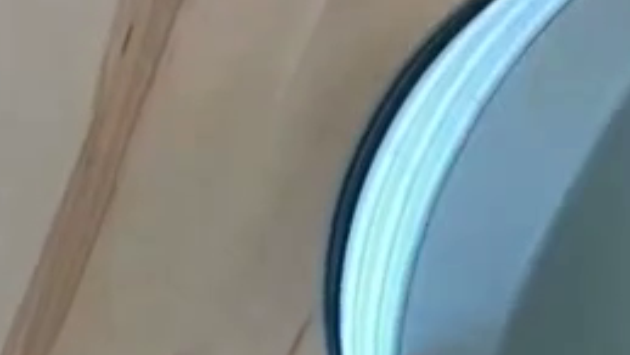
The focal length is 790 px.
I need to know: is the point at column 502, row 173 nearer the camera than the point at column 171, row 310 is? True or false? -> True.
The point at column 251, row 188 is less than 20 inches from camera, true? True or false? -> True.
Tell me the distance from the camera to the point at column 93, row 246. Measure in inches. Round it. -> 9 inches.
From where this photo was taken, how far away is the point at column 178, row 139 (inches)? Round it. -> 9 inches.
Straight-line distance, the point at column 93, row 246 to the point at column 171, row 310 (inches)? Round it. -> 1 inch.
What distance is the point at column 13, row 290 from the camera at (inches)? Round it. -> 9 inches.
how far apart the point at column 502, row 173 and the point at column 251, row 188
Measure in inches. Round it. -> 5 inches.
